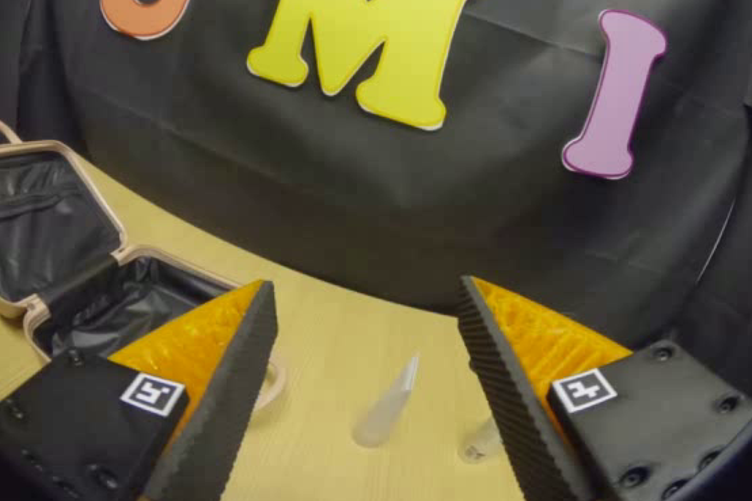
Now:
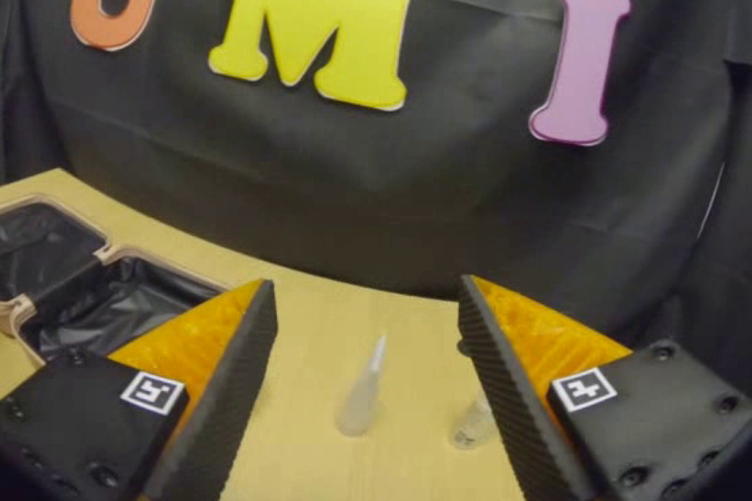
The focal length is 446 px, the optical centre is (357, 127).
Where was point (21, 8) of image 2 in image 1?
out of view
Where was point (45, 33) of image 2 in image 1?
[71, 13]
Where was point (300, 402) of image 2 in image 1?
[317, 413]
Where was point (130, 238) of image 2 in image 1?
[147, 237]
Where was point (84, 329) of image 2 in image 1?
[98, 332]
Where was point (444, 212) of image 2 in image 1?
[467, 232]
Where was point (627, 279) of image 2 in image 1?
[633, 308]
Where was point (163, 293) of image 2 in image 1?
[180, 295]
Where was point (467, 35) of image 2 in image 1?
[510, 62]
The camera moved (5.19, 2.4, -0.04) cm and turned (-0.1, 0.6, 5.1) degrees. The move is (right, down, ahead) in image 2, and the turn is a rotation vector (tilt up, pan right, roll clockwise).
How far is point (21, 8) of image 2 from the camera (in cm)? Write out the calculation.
Match in image 1: out of view, so can't triangulate
Depth ≈ 93.7 cm
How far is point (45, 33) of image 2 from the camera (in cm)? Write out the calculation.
Match in image 1: (71, 13)
Lens distortion: too large to triangulate
Depth ≈ 91.5 cm
